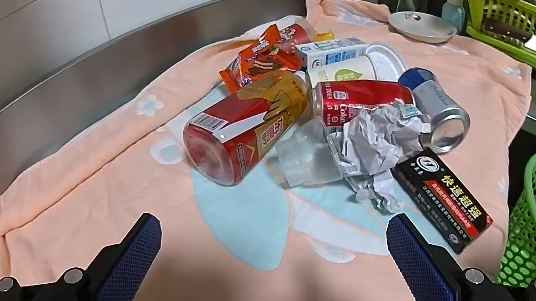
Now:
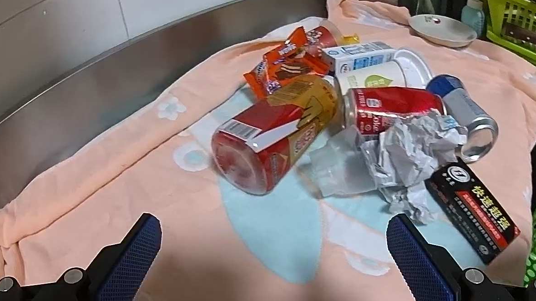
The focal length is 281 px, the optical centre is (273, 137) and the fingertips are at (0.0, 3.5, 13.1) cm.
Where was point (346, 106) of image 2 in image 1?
[313, 99]
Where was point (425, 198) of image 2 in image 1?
[392, 187]
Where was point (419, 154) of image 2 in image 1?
[381, 142]
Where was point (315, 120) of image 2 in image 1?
[283, 113]
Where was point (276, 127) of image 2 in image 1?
[243, 119]
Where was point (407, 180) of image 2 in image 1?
[371, 169]
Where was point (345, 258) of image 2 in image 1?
[310, 246]
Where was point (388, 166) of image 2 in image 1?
[352, 155]
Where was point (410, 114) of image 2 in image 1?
[376, 105]
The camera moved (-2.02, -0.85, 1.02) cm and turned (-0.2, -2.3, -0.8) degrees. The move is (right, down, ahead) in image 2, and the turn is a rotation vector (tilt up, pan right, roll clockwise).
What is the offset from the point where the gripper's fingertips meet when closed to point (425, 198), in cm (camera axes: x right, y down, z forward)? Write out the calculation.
In image 1: (392, 187)
Lens distortion: too large to triangulate
Depth ≈ 22.9 cm
Right of the camera ≈ 14.1 cm
Down from the camera ≈ 5.6 cm
From the fingertips = (right, down, depth) - fingertips = (14.1, 5.6, 22.9) - (0.0, 3.5, 13.1) = (14.1, 2.1, 9.8) cm
Would the fingertips close on that exact spot? no
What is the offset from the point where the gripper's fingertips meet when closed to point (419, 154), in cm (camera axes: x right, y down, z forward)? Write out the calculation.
In image 1: (381, 142)
Lens distortion: too large to triangulate
Depth ≈ 20.7 cm
Right of the camera ≈ 11.9 cm
Down from the camera ≈ 1.4 cm
From the fingertips = (right, down, depth) - fingertips = (11.9, 1.4, 20.7) - (0.0, 3.5, 13.1) = (11.9, -2.1, 7.6) cm
Would the fingertips close on that exact spot? no
